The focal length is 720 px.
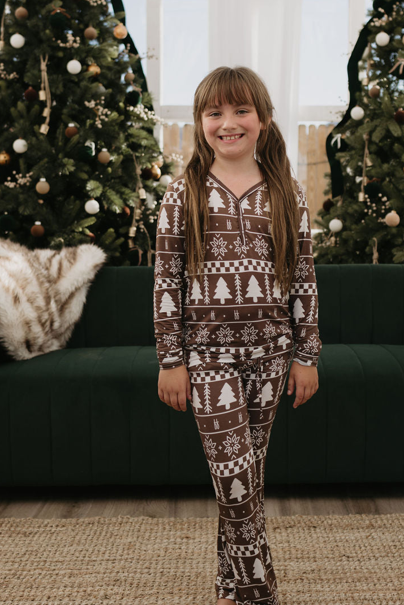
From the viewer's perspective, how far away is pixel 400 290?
3.11 m

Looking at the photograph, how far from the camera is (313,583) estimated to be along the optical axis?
1995 millimetres

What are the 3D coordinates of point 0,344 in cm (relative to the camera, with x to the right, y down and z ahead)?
(-75, 16, 274)

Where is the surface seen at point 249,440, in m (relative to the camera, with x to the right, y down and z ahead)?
(0.11, 0.30, 1.61)

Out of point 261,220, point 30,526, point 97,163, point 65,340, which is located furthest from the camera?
point 97,163

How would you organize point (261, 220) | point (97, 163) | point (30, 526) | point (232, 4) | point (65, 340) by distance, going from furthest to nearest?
point (232, 4)
point (97, 163)
point (65, 340)
point (30, 526)
point (261, 220)

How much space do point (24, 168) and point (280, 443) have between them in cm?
188

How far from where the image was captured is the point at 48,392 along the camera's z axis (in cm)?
255

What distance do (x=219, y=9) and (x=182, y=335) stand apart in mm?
3549

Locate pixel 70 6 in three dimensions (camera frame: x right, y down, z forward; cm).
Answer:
(-66, -148, 354)

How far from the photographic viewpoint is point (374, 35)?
366 centimetres

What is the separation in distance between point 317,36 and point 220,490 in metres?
4.10

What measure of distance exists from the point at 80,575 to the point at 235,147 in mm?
1279

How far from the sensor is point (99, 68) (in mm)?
3575

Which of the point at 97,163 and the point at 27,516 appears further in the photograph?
the point at 97,163

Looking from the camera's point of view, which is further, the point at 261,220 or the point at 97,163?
the point at 97,163

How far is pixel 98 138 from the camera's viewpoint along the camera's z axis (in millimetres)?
3568

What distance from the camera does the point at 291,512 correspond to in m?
2.49

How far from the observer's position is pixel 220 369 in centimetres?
159

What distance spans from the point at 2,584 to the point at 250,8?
379 cm

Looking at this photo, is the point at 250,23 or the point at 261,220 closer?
the point at 261,220

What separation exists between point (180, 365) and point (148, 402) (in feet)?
3.17

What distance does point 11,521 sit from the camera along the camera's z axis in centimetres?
244
